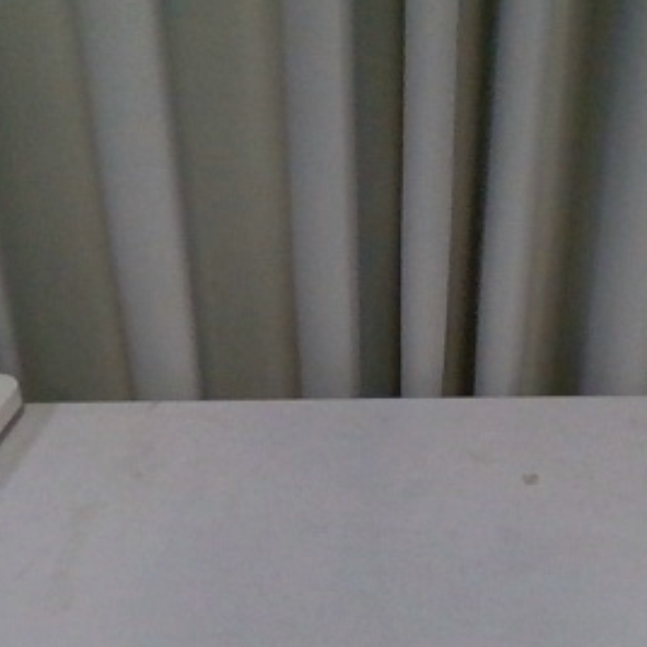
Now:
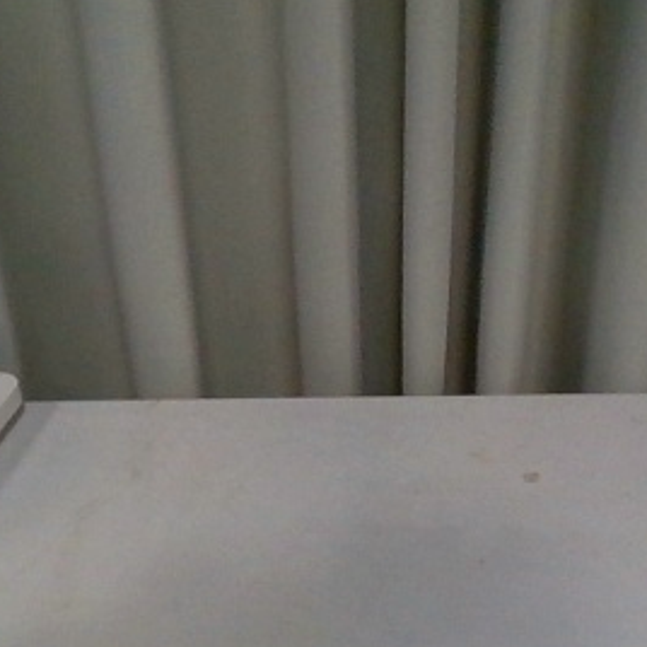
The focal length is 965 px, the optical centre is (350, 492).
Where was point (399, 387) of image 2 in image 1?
[397, 389]
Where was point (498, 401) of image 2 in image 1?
[496, 404]
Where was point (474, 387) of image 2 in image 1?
[472, 390]
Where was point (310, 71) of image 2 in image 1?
[309, 74]
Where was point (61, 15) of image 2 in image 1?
[61, 18]
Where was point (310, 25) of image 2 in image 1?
[309, 28]
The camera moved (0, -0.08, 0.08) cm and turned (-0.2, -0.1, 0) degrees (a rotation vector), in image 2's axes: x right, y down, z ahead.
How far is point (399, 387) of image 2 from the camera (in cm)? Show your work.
In image 1: (397, 389)
Lens distortion: small
Corrected for the turn = (397, 389) rotated by (0.2, 0.1, 0) degrees = (399, 386)
Parallax in y = 386 − 387 = -1 px, too small to triangulate
Depth by eye ≈ 62.4 cm
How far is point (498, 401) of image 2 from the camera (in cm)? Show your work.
In image 1: (496, 404)
Lens distortion: small
Corrected for the turn = (496, 404) rotated by (0.2, 0.1, 0) degrees = (498, 401)
Parallax in x = 498 − 498 = 0 px, too small to triangulate
Depth by eye ≈ 57.7 cm
